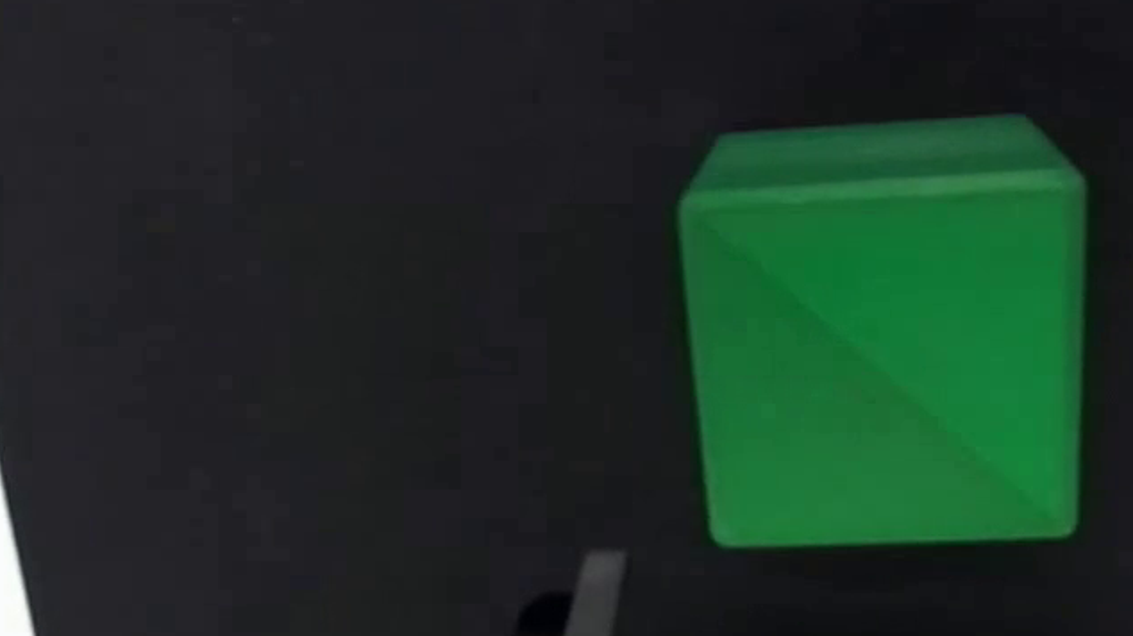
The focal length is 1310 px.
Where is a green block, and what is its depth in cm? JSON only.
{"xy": [887, 358], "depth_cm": 16.7}
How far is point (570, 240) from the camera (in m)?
0.226
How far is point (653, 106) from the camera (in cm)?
21.5
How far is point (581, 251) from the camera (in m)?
0.227
